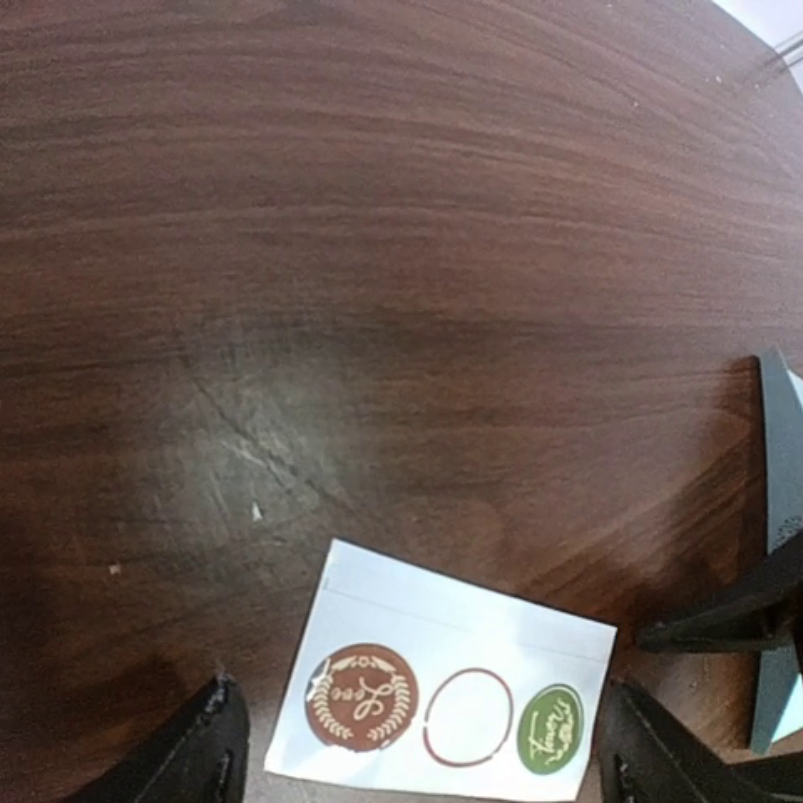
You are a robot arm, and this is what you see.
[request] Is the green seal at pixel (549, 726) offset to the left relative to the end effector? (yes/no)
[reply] no
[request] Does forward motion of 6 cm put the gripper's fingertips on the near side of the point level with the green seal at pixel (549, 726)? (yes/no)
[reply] no
